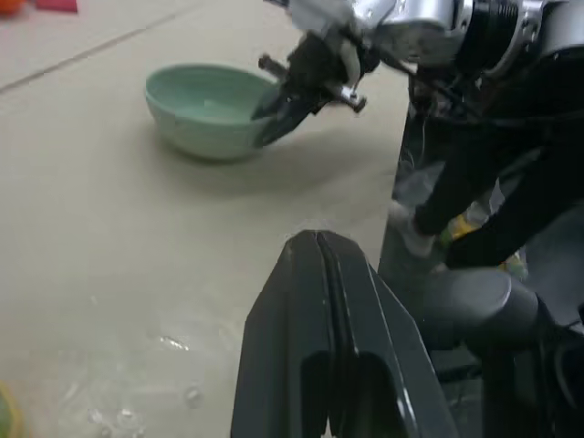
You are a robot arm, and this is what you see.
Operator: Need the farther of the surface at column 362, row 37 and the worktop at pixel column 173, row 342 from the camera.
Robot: the surface at column 362, row 37
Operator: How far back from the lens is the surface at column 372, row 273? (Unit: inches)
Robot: about 2.9in
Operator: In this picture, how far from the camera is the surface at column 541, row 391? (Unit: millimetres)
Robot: about 353mm
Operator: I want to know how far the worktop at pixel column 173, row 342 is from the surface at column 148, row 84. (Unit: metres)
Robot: about 0.231m
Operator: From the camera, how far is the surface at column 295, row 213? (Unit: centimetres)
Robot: about 31.9cm
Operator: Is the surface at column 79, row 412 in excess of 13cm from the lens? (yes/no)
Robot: yes
